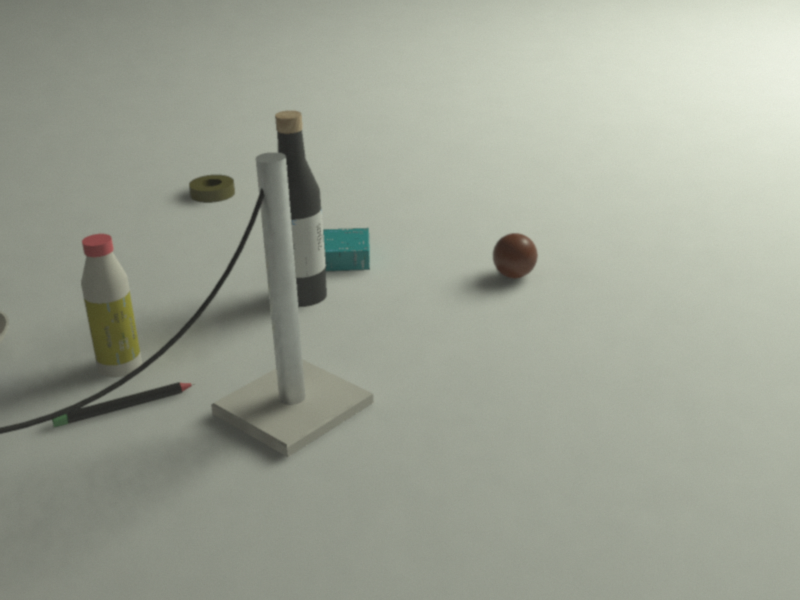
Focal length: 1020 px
Query: How far apart, point to point, are the bottle seen at (303,211) and the spot at (359,411)? Answer in a sentence.
Result: The real-world distance between the bottle seen at (303,211) and the spot at (359,411) is approximately 26.8 cm.
Query: What's the camera depth reading for the bottle seen at (303,211)? Answer in a sentence.
Result: The camera sees the bottle seen at (303,211) at a depth of 117.0 cm.
Query: Which is closer: the marker seen at (121,403), the ball seen at (515,255)? Answer in a sentence.
Result: In the depth comparison of the marker seen at (121,403) and the ball seen at (515,255), the closer one is the marker.
